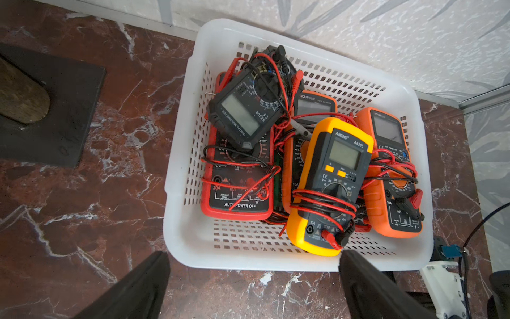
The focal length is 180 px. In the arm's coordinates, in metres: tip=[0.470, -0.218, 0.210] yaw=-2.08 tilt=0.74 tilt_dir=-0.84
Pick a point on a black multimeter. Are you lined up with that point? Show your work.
Black multimeter: at (245, 109)
Spot straight below the gripper: (222, 225)
Offset right in the picture ≈ 0.013 m
Offset up in the picture ≈ 0.121 m
Picture right, in the arm's axes = (cos(yaw), sin(yaw)) = (cos(-2.08), sin(-2.08)) = (-0.487, -0.873)
Picture up, in the arm's axes = (-sin(yaw), cos(yaw)) = (0.873, -0.487)
Move = offset right * picture right + offset up * picture up = 0.013 * (-0.487, -0.873) + 0.121 * (0.873, -0.487) = (0.099, -0.070) m
Target = tip + move = (0.470, -0.218) + (0.099, -0.070) = (0.569, -0.288) m
Length of the move = sqrt(0.099^2 + (-0.070)^2) = 0.121 m
Lined up (within 0.02 m)? 0.121 >= 0.02, so no
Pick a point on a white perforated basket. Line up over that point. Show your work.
White perforated basket: at (206, 242)
Spot straight below the gripper: (222, 225)
Offset right in the picture ≈ -0.021 m
Offset up in the picture ≈ -0.011 m
Picture right, in the arm's axes = (cos(yaw), sin(yaw)) = (cos(-2.08), sin(-2.08)) = (-0.487, -0.873)
Picture up, in the arm's axes = (-sin(yaw), cos(yaw)) = (0.873, -0.487)
Move = offset right * picture right + offset up * picture up = -0.021 * (-0.487, -0.873) + (-0.011) * (0.873, -0.487) = (0.001, 0.024) m
Target = tip + move = (0.470, -0.218) + (0.001, 0.024) = (0.471, -0.194) m
Length of the move = sqrt(0.001^2 + 0.024^2) = 0.024 m
Already lined up (within 0.02 m)? 0.024 >= 0.02, so no
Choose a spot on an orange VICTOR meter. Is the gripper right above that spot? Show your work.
Orange VICTOR meter: at (392, 195)
Spot straight below the gripper: (222, 225)
Offset right in the picture ≈ 0.210 m
Offset up in the picture ≈ 0.034 m
Picture right, in the arm's axes = (cos(yaw), sin(yaw)) = (cos(-2.08), sin(-2.08)) = (-0.487, -0.873)
Picture up, in the arm's axes = (-sin(yaw), cos(yaw)) = (0.873, -0.487)
Move = offset right * picture right + offset up * picture up = 0.210 * (-0.487, -0.873) + 0.034 * (0.873, -0.487) = (-0.073, -0.200) m
Target = tip + move = (0.470, -0.218) + (-0.073, -0.200) = (0.397, -0.418) m
Length of the move = sqrt((-0.073)^2 + (-0.200)^2) = 0.213 m
Lined up (within 0.02 m)? 0.213 >= 0.02, so no
